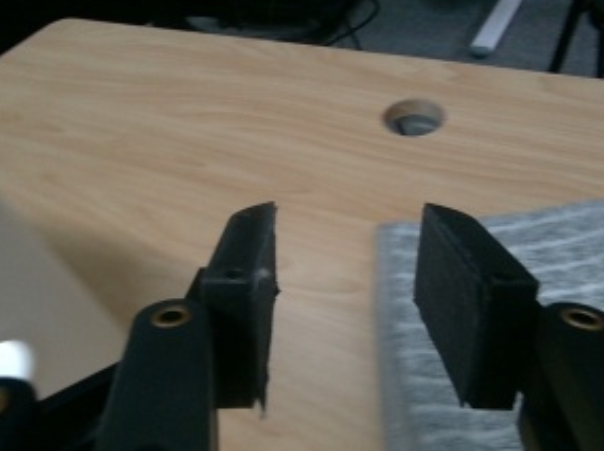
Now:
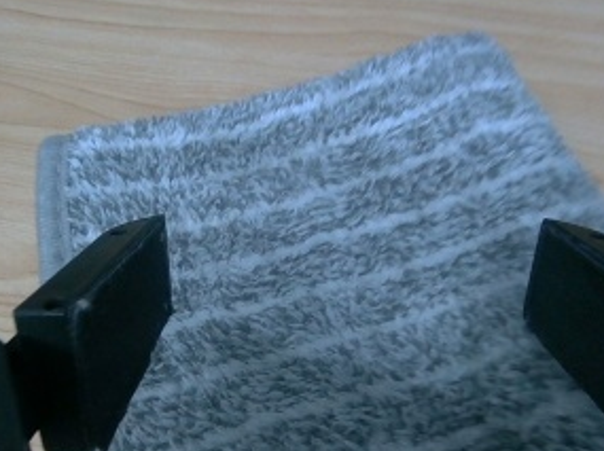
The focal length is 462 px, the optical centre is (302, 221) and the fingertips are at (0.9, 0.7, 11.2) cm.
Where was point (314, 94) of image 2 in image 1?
[519, 221]
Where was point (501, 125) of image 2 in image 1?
out of view
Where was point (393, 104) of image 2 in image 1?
[564, 232]
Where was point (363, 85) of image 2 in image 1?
[547, 220]
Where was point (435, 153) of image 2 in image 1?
[588, 261]
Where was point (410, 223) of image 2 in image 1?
[570, 295]
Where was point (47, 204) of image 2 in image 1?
[384, 256]
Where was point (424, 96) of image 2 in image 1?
[583, 230]
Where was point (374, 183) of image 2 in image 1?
[551, 272]
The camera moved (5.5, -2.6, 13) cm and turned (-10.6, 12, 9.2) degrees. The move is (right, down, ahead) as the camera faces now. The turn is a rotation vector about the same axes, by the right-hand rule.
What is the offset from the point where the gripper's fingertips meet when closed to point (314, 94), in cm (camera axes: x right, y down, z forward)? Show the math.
In image 1: (519, 221)
Lens distortion: small
Corrected for the turn = (519, 221) rotated by (10.6, -12, -9.2) degrees = (404, 112)
Disparity in x = 404 - 314 = 90 px
Pixels from centre = 404 - 302 = 102 px
Depth = (focal length · move right - pixels from centre · move ahead) / disparity = (462 · 5.5 - 102 · 13) / 90 = (2541 - 1326) / 90 = 1215 / 90 = 13.5 cm
Right of the camera = (x - centre x) · depth / focal length = (314 - 302) · 13.5 / 462 = 0.4 cm
Down from the camera = (y - centre y) · depth / focal length = (94 - 221) · 13.5 / 462 = -3.7 cm
Offset = (right, down, depth) - fingertips = (0.4, -3.7, 13.5) - (0.9, 0.7, 11.2) = (-0.5, -4.4, 2.3) cm
Between the fingers? no
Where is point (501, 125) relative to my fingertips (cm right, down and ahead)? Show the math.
In image 1: out of view, so can't triangulate
Depth ≈ 12.0 cm
Right of the camera = (x - centre x) · depth / focal length = (501 - 302) · 12.0 / 462 = 5.2 cm
Down from the camera = (y - centre y) · depth / focal length = (125 - 221) · 12.0 / 462 = -2.5 cm
Offset = (right, down, depth) - fingertips = (5.2, -2.5, 12.0) - (0.9, 0.7, 11.2) = (4.3, -3.2, 0.8) cm
Between the fingers? no
